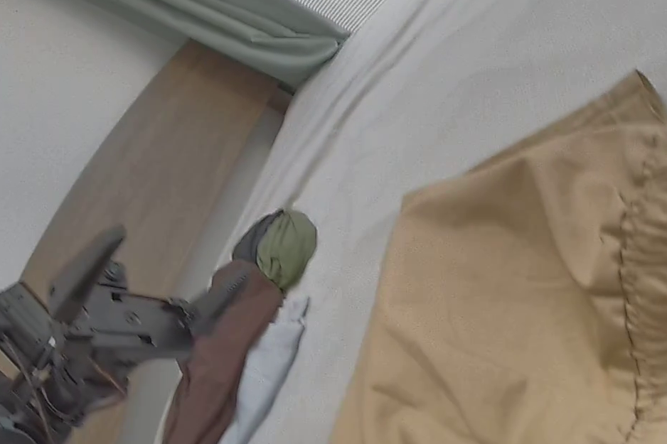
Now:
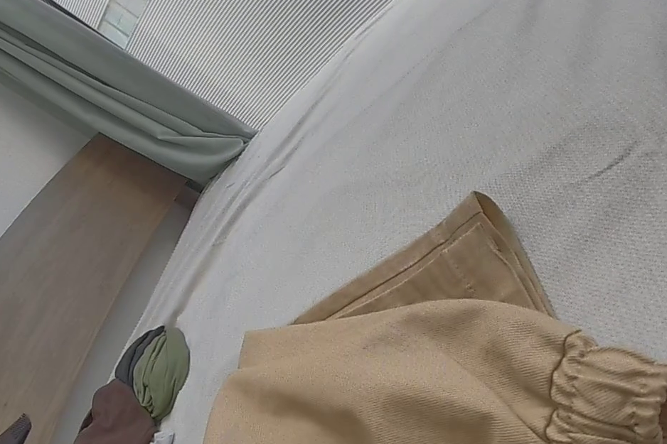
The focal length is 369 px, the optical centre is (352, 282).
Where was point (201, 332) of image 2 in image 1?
[329, 210]
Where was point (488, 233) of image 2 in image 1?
[648, 101]
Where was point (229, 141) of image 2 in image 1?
[323, 41]
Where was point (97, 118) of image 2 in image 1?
[188, 24]
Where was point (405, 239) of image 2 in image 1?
[562, 110]
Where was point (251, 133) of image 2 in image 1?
[345, 33]
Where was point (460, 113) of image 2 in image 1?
[602, 10]
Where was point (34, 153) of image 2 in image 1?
[126, 61]
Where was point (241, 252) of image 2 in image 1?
[366, 137]
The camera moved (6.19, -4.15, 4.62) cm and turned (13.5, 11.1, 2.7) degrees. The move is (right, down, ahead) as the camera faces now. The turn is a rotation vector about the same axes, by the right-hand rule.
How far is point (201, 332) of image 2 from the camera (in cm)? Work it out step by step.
In image 1: (329, 210)
Lens distortion: too large to triangulate
Estimated depth ≈ 44.8 cm
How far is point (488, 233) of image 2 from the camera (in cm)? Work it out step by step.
In image 1: (648, 101)
Lens distortion: too large to triangulate
Estimated depth ≈ 15.3 cm
